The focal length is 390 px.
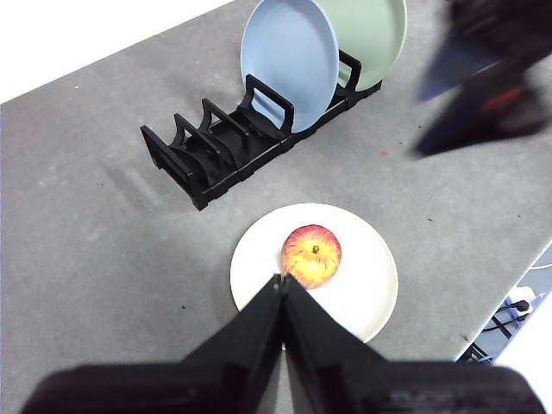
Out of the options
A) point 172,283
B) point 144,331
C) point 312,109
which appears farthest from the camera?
point 312,109

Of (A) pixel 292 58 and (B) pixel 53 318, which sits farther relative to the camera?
(A) pixel 292 58

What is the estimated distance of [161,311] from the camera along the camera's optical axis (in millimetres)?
474

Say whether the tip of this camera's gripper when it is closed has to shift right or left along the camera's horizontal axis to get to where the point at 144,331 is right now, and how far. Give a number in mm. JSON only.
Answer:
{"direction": "left", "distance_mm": 161}

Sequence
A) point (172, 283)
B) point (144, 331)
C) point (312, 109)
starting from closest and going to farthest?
point (144, 331) < point (172, 283) < point (312, 109)

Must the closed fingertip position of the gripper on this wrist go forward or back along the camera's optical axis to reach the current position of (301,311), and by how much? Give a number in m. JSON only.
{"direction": "back", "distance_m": 0.032}

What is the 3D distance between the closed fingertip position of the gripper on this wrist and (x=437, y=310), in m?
0.400

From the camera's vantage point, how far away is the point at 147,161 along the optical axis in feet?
2.014

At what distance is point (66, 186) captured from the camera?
585mm

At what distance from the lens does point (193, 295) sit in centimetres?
48.6

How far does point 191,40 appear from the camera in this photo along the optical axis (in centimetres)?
80.8

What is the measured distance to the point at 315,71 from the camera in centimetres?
57.7

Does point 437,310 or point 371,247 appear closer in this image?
point 437,310

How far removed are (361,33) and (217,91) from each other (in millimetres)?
267

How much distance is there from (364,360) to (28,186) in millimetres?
646

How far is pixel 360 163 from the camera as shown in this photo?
0.610m

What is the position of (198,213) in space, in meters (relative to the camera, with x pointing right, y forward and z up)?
(-0.119, 0.558, -0.008)

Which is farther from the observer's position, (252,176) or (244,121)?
(244,121)

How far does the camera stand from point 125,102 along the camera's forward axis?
69.5 centimetres

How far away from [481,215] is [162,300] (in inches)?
17.50

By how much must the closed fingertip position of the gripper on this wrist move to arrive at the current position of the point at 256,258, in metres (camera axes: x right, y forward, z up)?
(-0.034, 0.378, -0.039)

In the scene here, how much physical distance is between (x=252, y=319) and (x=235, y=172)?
483 millimetres

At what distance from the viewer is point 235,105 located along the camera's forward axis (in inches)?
27.18

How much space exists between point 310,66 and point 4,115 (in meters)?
0.532

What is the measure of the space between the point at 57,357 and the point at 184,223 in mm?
214

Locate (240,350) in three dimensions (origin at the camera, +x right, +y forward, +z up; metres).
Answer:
(-0.009, 0.083, -0.030)

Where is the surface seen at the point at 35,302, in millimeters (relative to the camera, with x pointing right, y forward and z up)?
(-301, 481, -115)
